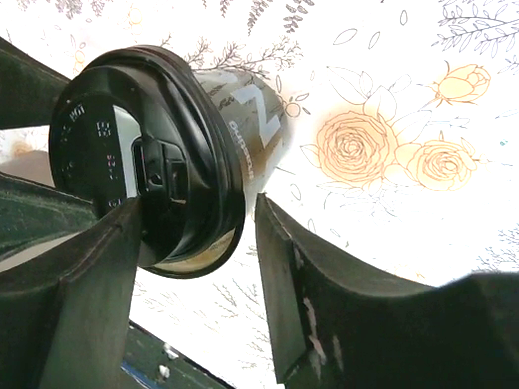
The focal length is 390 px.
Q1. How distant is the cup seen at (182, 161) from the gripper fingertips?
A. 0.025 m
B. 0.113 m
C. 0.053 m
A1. A. 0.025 m

